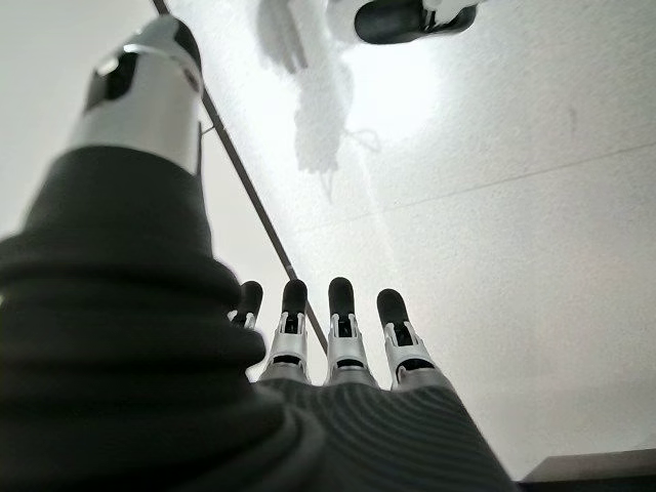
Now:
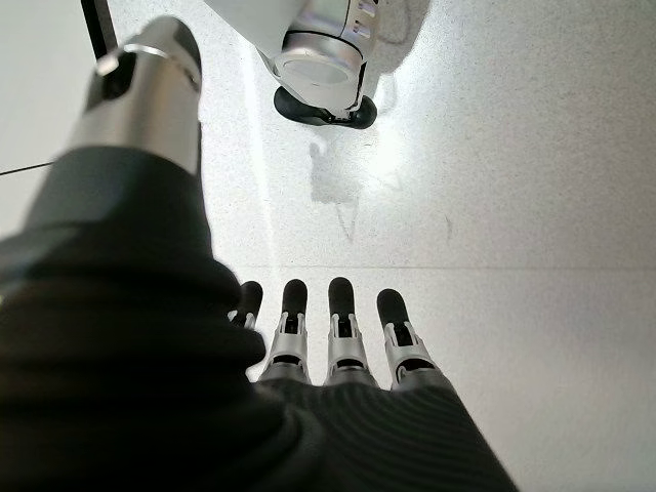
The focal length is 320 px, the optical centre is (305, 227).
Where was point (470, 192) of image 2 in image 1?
[595, 69]
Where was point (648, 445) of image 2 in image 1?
out of view
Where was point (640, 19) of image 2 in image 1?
out of view
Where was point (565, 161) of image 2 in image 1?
out of view
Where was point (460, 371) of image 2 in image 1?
[596, 270]
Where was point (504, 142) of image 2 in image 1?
[627, 1]
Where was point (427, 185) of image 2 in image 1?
[544, 74]
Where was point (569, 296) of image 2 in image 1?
out of view
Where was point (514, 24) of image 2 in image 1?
out of view
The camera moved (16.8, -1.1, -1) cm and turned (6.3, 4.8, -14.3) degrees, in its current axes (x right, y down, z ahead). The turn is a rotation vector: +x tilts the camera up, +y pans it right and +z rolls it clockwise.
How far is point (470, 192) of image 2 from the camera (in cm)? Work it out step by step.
In image 1: (595, 69)
Lens distortion: too large to triangulate
Depth by eye ≈ 64.1 cm
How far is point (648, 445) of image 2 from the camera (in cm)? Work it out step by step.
In image 1: out of view, so can't triangulate
Depth by eye ≈ 84.0 cm
